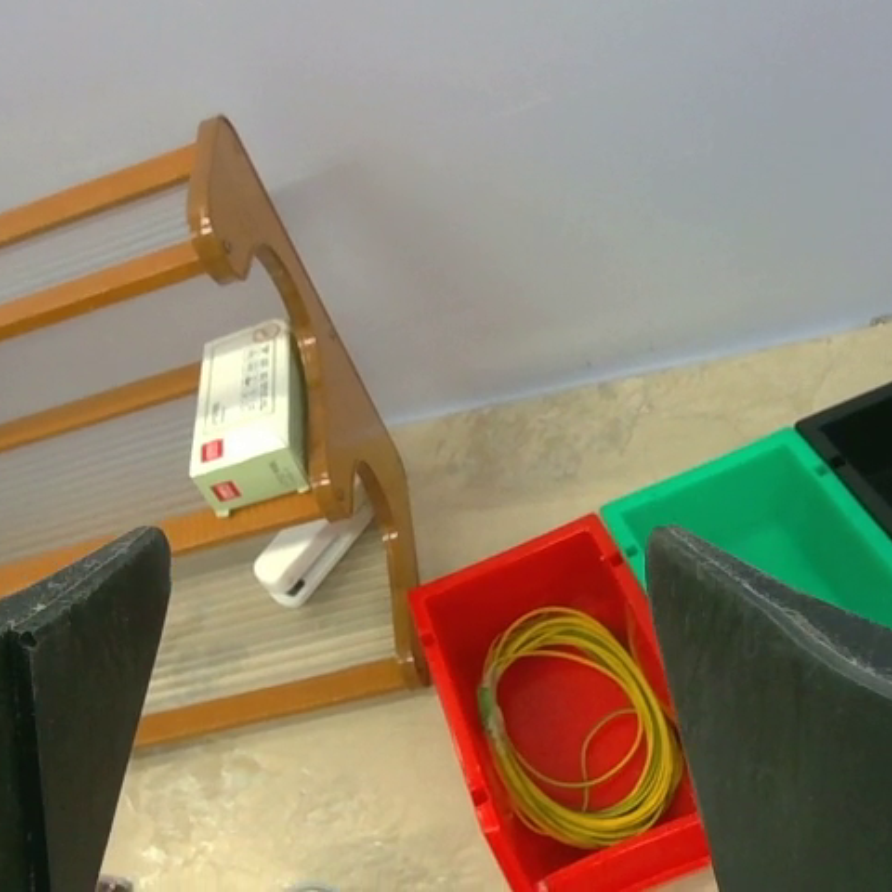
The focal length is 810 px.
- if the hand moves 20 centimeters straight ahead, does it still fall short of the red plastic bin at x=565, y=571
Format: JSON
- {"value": false}
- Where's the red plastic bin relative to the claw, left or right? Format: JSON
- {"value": "right"}
